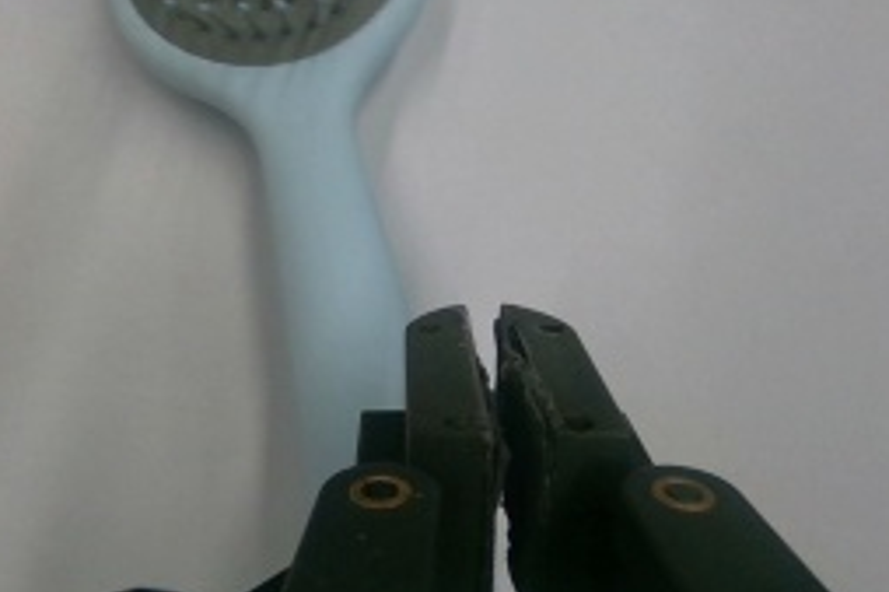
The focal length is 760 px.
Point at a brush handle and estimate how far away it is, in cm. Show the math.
Position in the image: (341, 296)
Endpoints: (282, 296), (396, 278)
Span in the image = √((396 − 282)² + (296 − 278)²) = 115 px
Physical span ≈ 2.2 cm
Distance from the camera = focal length × physical span ÷ span in the image = 760 × 2.2 ÷ 115 = 14.5 cm
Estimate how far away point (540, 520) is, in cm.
7.5
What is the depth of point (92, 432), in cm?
15.6
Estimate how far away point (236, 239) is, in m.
0.166
